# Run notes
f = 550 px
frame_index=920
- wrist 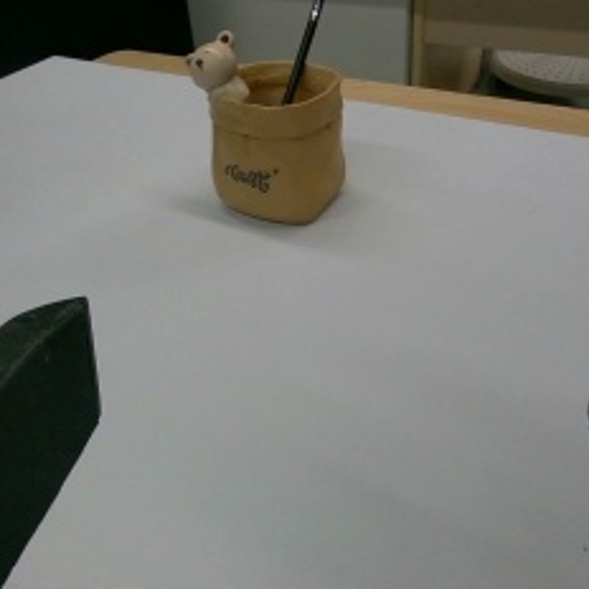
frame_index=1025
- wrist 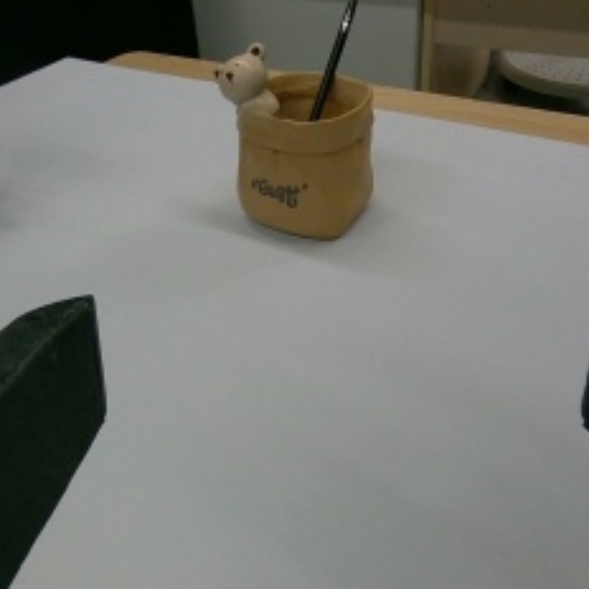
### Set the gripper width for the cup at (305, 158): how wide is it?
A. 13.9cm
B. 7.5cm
B

